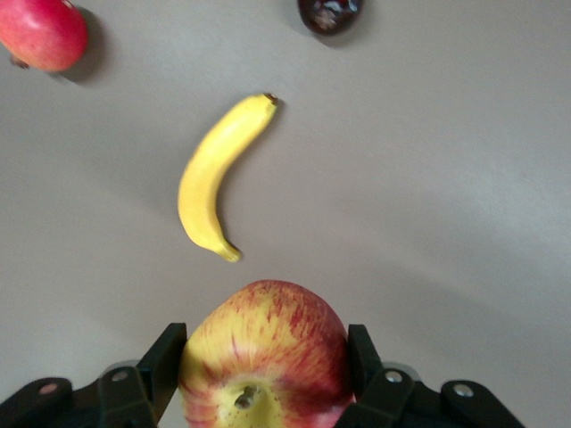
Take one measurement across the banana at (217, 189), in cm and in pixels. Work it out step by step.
Actual size ≈ 16.4 cm
Edges: (203, 247), (238, 103)
Size in pixels = √((238 - 203)² + (247 - 103)²) = 148 px
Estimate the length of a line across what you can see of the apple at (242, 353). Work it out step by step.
Actual size ≈ 6.3 cm
Edges: (183, 353), (347, 353)
Size in pixels = 347 - 183 = 164 px
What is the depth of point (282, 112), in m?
0.38
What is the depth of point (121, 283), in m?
0.45
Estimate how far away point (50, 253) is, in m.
0.46
